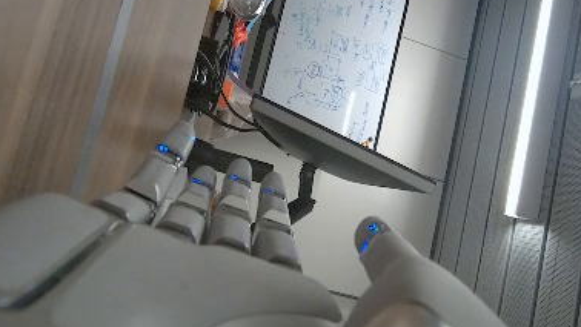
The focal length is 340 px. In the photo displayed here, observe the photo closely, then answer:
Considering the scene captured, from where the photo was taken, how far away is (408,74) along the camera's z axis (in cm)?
238.4

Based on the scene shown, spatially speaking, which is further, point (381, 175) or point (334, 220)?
point (334, 220)

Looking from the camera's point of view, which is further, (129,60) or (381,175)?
(381,175)

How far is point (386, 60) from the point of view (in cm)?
215.9

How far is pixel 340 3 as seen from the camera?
2.13m

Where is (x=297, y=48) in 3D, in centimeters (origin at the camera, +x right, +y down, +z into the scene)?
(4.5, -64.9, 207.0)

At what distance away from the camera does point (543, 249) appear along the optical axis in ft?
5.09

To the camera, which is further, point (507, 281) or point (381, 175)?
point (507, 281)

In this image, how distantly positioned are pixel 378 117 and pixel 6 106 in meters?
2.08

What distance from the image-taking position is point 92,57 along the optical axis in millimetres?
228

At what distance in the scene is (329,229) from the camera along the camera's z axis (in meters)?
2.25

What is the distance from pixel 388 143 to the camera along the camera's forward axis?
2.33m

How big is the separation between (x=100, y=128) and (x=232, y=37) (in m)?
0.62

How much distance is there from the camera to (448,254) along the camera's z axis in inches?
84.91

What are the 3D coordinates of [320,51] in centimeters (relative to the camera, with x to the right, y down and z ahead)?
(18.7, -64.0, 209.2)

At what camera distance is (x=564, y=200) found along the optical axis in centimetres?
151.0

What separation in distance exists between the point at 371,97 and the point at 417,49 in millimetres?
617

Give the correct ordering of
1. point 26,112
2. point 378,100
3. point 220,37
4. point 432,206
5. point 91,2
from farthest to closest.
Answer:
point 432,206 > point 378,100 > point 220,37 > point 91,2 > point 26,112

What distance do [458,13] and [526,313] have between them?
1911 millimetres

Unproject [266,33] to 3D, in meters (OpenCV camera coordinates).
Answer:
(-0.142, -0.735, 2.071)

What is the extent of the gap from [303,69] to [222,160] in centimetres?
160.7

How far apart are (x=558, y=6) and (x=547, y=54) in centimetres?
24.9

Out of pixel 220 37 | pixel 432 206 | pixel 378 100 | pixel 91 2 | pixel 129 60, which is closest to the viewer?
pixel 91 2
